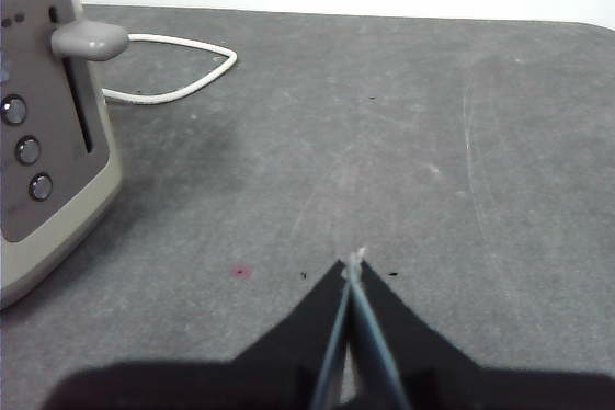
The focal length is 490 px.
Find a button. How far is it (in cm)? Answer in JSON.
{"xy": [27, 150], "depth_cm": 22.9}
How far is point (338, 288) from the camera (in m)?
0.109
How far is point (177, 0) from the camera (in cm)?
70.7
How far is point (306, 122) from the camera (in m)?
0.441
